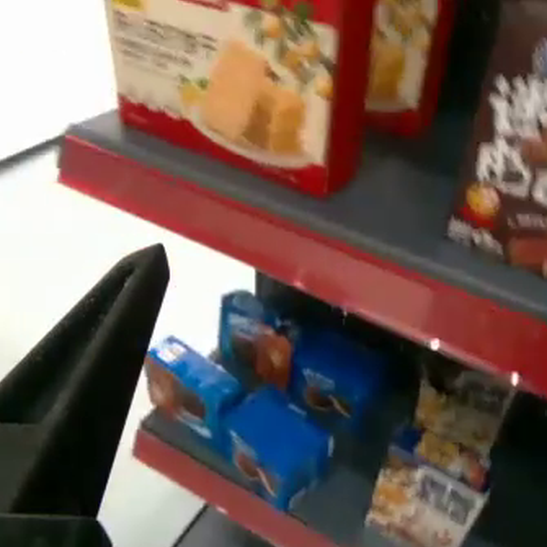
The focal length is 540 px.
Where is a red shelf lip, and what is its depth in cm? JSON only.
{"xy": [502, 340], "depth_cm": 32.8}
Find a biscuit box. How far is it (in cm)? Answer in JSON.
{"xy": [240, 69], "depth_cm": 36.1}
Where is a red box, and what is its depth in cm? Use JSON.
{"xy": [400, 49], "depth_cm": 44.6}
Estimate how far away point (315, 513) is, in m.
0.665
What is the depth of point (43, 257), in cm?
171.4
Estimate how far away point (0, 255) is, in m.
1.712
